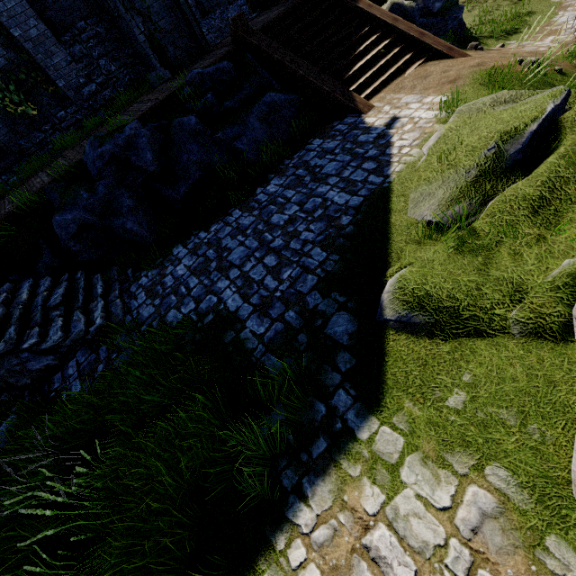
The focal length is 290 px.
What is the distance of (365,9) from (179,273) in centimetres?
917

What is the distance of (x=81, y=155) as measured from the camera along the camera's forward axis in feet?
24.3

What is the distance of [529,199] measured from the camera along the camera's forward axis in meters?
3.47

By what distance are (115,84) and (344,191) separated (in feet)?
36.8

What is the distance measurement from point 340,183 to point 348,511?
5181 mm

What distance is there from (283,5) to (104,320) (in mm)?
11132

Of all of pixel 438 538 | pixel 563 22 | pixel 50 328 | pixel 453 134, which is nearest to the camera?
pixel 438 538

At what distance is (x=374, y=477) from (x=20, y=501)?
4712 mm

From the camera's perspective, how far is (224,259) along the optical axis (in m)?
5.73

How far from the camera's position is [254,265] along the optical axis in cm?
526

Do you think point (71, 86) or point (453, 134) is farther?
point (71, 86)

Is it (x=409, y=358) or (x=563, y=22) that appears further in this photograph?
(x=563, y=22)

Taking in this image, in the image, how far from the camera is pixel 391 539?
7.58 ft

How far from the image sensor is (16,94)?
31.7ft

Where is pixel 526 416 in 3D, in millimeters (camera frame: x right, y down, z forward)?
(1999, 1077, 2418)

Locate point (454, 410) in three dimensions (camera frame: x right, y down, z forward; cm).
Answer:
(154, 114, 266)

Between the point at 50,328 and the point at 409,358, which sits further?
the point at 50,328

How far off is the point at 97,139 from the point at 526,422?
8.78 metres

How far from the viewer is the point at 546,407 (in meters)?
2.40

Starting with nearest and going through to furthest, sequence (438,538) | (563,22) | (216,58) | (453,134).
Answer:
1. (438,538)
2. (453,134)
3. (216,58)
4. (563,22)

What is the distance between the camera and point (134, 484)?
3229 mm

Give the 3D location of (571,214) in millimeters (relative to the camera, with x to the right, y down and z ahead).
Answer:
(3166, -818, 3211)

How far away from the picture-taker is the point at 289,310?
14.1 feet
